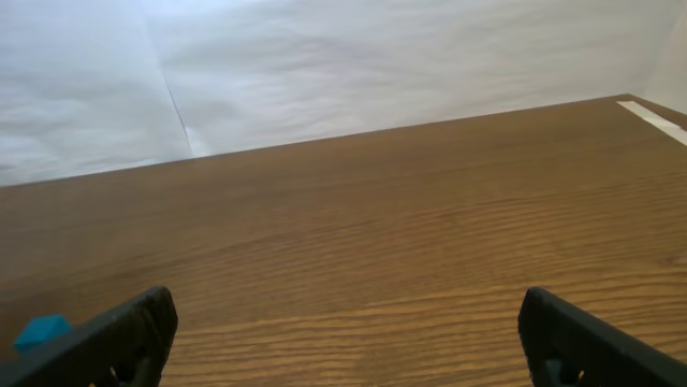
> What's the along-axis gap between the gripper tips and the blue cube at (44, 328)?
5.3 in
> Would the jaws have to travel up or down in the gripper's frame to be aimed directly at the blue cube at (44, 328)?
down
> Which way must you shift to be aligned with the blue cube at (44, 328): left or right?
left
